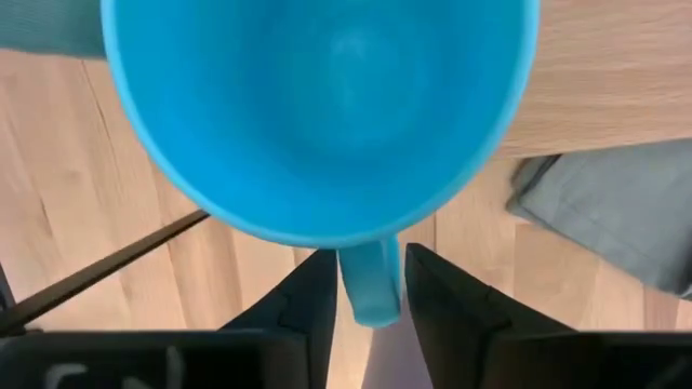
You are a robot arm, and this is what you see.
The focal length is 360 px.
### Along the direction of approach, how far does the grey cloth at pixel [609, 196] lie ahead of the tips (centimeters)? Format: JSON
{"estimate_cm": 8.1}

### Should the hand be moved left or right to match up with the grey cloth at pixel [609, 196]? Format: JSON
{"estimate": "right"}

